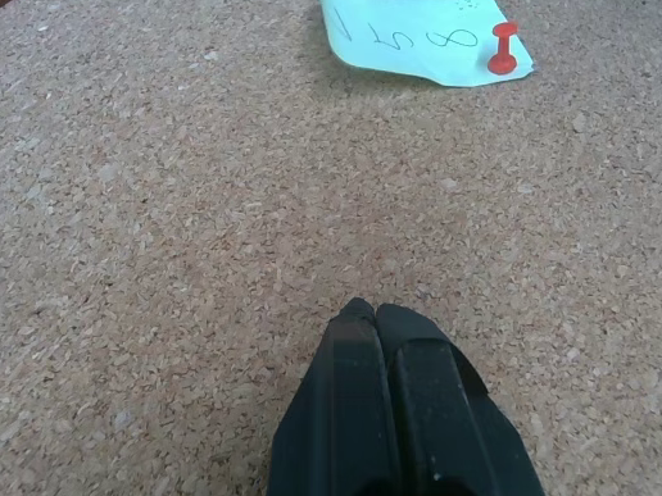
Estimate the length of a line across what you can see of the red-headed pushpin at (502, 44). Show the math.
True size ≈ 1.4 cm
Edges: (501, 73), (503, 22)
Size in pixels = √((503 - 501)² + (73 - 22)²) = 51 px
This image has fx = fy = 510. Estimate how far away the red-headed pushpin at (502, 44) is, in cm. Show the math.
Depth = focal length × true size / size in pixels = 510 × 1.4 / 51 = 14.0 cm
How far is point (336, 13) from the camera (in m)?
0.163
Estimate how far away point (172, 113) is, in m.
0.140
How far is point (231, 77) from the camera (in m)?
0.149
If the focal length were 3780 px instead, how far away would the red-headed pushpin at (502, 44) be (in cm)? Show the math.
Depth = focal length × true size / size in pixels = 3780 × 1.4 / 51 = 103.8 cm
